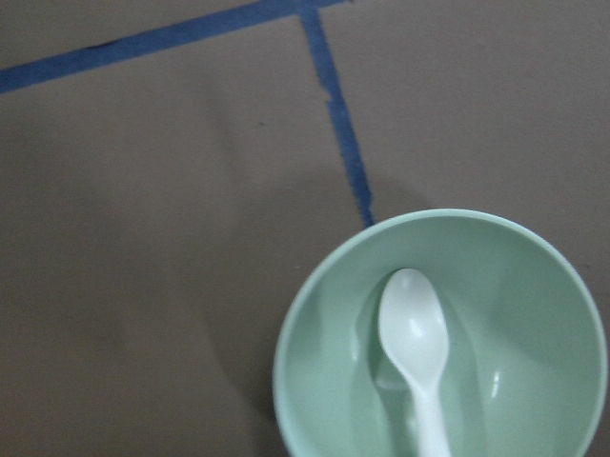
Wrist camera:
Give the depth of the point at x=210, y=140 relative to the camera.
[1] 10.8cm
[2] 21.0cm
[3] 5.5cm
2
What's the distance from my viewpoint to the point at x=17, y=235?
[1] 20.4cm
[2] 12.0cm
1
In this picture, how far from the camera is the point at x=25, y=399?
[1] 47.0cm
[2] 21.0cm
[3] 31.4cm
2
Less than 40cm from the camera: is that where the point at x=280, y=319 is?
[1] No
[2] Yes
2
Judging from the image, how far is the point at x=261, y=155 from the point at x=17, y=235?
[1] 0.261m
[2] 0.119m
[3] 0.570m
2
